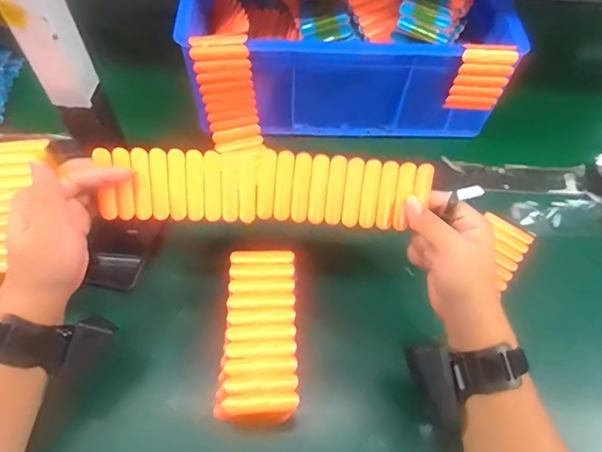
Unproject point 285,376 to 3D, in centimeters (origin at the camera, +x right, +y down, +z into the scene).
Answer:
(-1.4, 13.5, 41.0)

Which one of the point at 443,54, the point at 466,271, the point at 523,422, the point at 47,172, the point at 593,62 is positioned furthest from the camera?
the point at 593,62

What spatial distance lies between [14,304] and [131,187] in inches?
5.21

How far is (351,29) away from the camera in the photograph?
57.8cm

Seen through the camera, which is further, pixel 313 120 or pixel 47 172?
pixel 313 120

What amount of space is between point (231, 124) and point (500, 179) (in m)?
0.36

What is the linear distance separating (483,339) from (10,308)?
0.39 meters

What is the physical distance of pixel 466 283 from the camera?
0.39m

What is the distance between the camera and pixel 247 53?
0.51 metres

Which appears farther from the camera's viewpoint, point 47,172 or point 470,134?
point 470,134

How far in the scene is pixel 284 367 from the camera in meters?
0.41

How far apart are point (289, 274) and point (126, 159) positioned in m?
0.18

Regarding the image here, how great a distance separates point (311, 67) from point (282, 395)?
1.212 ft

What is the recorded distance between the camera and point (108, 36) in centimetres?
89.9

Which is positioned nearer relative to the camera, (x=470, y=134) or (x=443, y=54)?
(x=443, y=54)

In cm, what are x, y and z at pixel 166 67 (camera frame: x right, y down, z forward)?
(-27.2, -32.2, 95.2)

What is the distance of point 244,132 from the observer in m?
0.61

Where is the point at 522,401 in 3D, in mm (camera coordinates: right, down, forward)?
(231, 183, 471)

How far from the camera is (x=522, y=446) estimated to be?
458mm

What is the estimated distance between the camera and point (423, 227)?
40.9 centimetres

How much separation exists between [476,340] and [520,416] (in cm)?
15.2

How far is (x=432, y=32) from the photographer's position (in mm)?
549

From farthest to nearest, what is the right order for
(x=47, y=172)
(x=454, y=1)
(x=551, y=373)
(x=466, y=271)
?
(x=551, y=373), (x=454, y=1), (x=466, y=271), (x=47, y=172)
